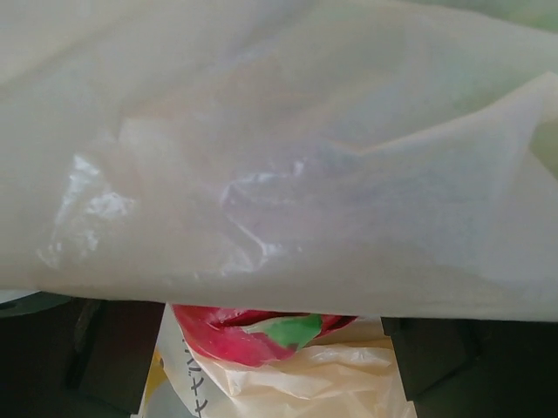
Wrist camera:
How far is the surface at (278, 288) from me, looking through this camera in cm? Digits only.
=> 7.8
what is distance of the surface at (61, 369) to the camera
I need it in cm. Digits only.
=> 7.2
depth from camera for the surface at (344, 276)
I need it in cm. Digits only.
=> 7.6
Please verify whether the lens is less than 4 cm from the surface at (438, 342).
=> No
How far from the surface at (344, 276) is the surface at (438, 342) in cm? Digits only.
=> 3.6
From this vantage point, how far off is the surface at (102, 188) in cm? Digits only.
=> 8.4
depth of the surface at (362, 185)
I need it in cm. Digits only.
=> 7.7
